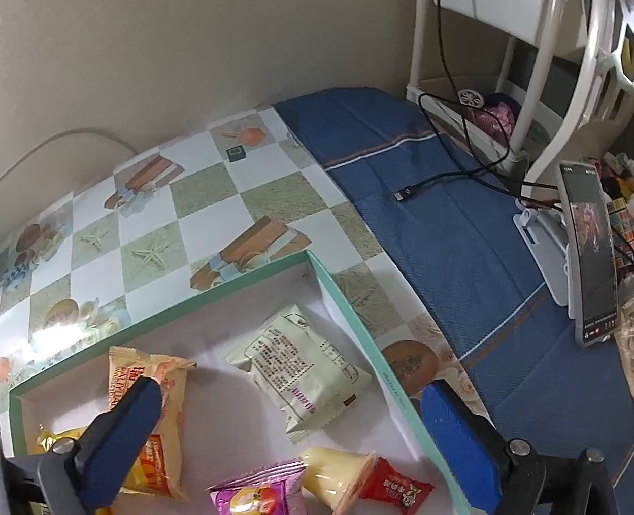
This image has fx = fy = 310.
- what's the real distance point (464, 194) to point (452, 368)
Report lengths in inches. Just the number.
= 7.3
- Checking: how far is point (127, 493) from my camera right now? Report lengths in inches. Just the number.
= 5.5
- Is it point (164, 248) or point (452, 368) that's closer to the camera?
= point (452, 368)
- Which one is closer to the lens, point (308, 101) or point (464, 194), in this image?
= point (464, 194)
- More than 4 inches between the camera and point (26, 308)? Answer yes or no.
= Yes.
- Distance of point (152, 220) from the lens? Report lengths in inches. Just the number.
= 11.1
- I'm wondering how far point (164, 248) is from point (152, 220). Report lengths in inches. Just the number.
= 1.8
